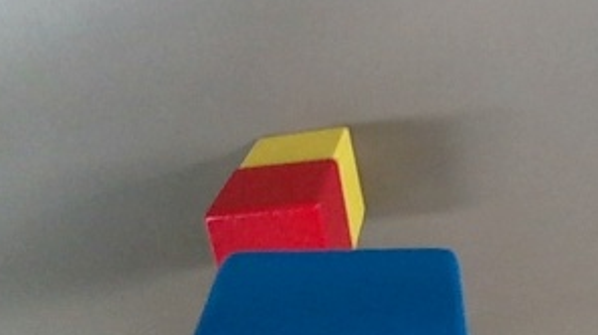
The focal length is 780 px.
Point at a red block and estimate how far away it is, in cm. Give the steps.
Position in the image: (281, 204)
Edge pixels: (206, 218), (344, 203)
Apparent span = sqrt((344 - 206)^2 + (218 - 203)^2) = 139 px
Real span: about 6.1 cm
Depth = focal length * real span / apparent span = 780 * 6.1 / 139 = 34.2 cm
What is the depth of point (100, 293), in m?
0.452
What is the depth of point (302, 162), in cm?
36.0
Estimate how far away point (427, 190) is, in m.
0.411
